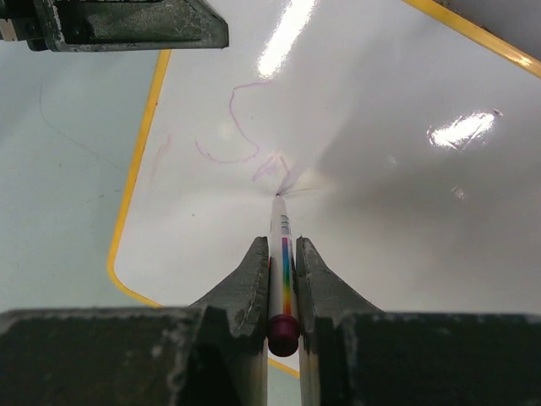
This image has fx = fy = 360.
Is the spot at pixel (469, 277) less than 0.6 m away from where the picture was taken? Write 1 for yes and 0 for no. 1
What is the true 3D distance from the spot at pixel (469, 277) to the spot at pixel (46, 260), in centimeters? ~34.4 cm
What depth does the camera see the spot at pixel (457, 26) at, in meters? ~0.166 m
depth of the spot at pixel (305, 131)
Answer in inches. ~8.1 in
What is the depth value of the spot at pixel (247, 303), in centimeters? ~8.3 cm
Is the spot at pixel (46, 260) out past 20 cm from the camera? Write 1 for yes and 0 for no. 1
